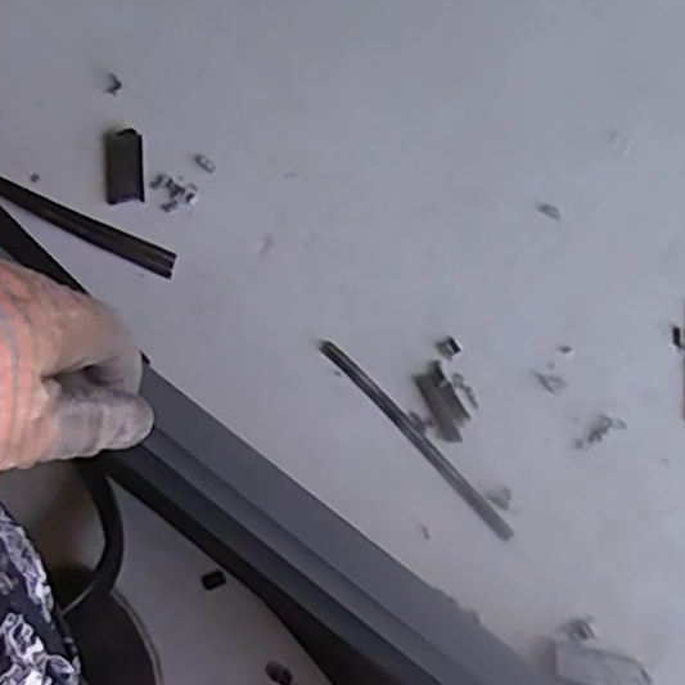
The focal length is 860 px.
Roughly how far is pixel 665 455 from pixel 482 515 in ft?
0.54

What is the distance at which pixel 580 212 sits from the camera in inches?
30.86

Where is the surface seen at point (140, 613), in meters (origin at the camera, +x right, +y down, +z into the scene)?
(-0.156, 0.210, 0.640)

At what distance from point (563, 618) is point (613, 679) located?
0.06 metres

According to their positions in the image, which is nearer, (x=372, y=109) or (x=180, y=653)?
(x=180, y=653)

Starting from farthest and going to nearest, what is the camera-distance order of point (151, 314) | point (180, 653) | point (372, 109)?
point (372, 109)
point (151, 314)
point (180, 653)

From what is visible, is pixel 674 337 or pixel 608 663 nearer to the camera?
pixel 608 663

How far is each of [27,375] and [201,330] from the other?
473mm

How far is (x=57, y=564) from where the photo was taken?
648 mm

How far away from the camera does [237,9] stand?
83.5 cm

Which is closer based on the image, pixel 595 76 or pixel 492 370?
pixel 492 370

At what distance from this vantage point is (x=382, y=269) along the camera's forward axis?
2.513ft

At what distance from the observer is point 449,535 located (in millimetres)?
702

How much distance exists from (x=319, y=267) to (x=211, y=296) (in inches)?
3.84

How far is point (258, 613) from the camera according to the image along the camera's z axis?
26.26 inches

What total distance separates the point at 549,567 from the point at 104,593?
1.169ft

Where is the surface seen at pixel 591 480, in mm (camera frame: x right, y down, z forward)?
(207, 116, 730)

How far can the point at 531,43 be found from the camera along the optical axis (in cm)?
83.8

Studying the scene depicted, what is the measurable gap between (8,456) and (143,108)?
598mm

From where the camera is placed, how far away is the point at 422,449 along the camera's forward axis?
0.72 metres

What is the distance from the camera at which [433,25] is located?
839 millimetres

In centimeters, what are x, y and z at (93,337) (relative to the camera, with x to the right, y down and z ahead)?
(-8.6, -0.2, 29.3)

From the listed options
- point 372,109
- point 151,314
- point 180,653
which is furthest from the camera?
point 372,109
